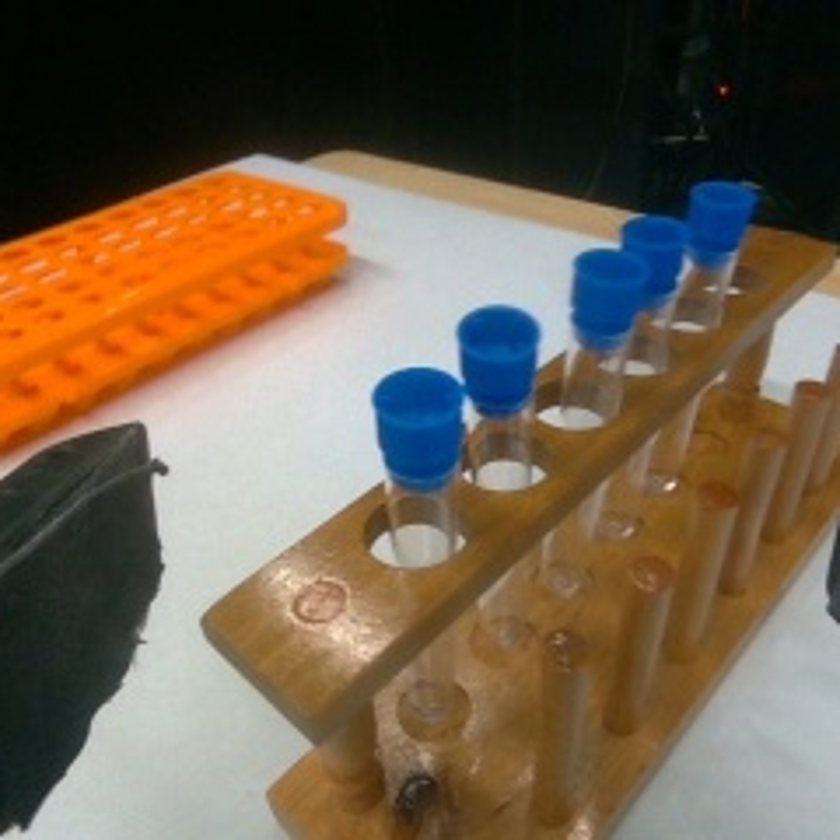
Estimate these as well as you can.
d(the blue-capped test tube at pixel (418, 393), the blue cap at pixel (495, 327)):
0.025 m
the blue cap at pixel (495, 327) aperture needed:
0.014 m
shallower of the wooden tube rack at pixel (320, 624) and the orange rack at pixel (15, 334):
The wooden tube rack
depth of the blue-capped test tube at pixel (418, 393):
0.138 m
